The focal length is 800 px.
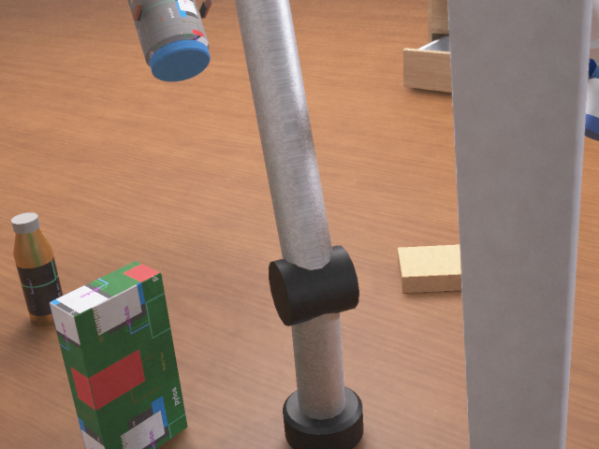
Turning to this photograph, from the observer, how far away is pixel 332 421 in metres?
0.718

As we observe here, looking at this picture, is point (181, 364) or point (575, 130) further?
point (181, 364)

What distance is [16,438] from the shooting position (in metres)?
0.783

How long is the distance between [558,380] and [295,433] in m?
0.383

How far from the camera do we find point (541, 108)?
0.948 feet

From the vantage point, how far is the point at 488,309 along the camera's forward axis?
1.163 ft

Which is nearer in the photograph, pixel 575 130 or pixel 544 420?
pixel 575 130

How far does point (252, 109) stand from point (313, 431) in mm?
1059

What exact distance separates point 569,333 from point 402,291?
1.967 ft

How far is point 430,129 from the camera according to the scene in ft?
4.878

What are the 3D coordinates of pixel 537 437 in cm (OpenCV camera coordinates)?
(11.9, 10.6, 39.7)

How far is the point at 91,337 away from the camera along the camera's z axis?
663 millimetres

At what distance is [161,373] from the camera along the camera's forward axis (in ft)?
2.406

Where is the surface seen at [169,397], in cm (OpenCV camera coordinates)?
(-12.2, 16.2, 74.9)

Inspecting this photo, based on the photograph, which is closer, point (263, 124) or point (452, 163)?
point (263, 124)

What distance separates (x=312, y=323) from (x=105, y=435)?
21.0cm

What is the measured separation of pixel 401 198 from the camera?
4.002ft

